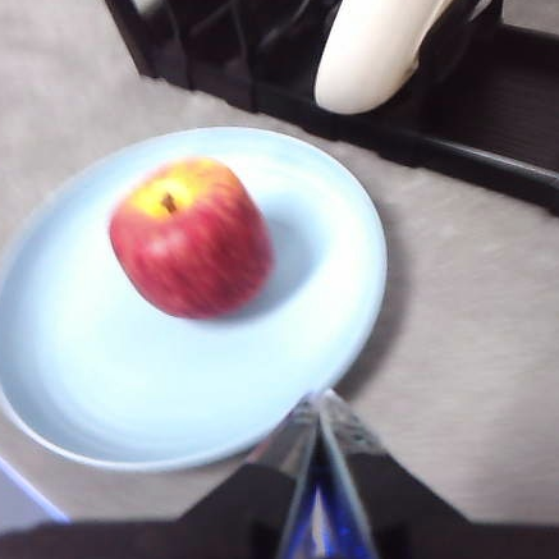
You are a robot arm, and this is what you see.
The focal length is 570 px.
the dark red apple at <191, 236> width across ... 0.06 m
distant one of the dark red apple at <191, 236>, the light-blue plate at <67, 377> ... the light-blue plate
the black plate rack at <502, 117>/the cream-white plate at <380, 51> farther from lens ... the black plate rack
